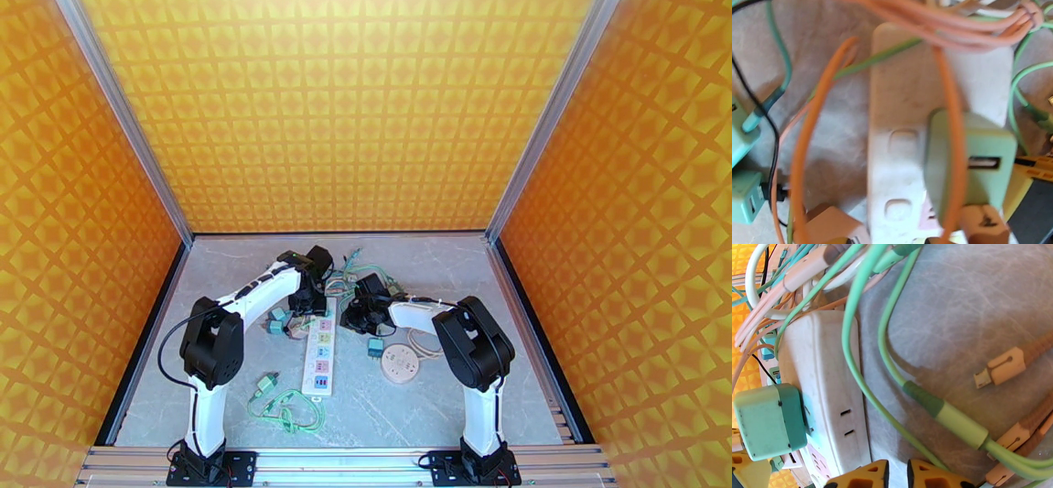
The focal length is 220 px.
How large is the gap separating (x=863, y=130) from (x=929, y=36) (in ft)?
0.25

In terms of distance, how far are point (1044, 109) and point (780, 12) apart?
0.21 meters

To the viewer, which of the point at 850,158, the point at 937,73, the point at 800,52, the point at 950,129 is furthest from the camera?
the point at 850,158

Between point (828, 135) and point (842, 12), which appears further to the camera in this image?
point (828, 135)

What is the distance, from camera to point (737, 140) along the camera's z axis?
0.11m

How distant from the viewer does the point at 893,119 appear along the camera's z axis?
0.11 metres

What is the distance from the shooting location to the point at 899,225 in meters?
0.13

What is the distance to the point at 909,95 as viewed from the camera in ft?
0.35

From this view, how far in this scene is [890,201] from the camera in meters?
0.12

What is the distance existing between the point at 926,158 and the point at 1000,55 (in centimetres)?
6.9

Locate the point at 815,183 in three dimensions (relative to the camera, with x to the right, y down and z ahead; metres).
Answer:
(-0.056, 0.045, 0.152)

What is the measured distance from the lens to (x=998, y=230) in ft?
0.23

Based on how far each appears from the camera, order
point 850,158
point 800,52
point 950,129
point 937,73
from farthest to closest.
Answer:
point 850,158
point 800,52
point 937,73
point 950,129

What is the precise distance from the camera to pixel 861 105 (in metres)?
0.14

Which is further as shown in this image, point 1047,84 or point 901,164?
point 1047,84

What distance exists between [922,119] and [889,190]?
0.04m

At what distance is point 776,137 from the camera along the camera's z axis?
0.13m

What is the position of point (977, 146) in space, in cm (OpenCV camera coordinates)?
(3.2, 0.9, 8.0)

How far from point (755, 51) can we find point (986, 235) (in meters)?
0.17

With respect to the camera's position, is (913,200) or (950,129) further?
(913,200)

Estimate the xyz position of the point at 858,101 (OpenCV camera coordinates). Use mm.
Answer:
(-21, -13, 138)

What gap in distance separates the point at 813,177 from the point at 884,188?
61 millimetres

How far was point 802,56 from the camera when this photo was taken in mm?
127
